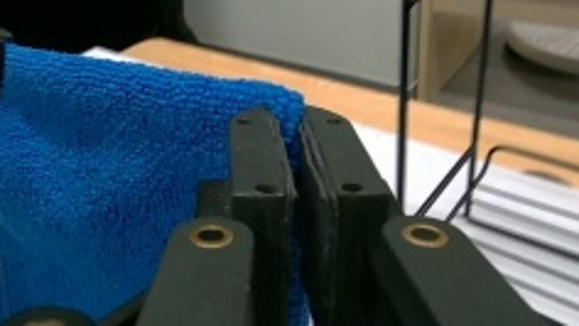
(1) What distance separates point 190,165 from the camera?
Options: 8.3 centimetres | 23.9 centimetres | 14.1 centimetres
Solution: 14.1 centimetres
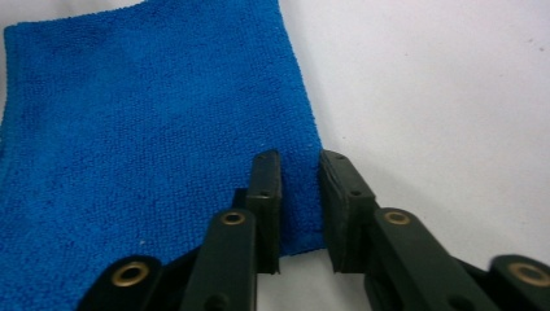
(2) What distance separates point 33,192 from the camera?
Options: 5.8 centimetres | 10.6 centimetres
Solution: 10.6 centimetres
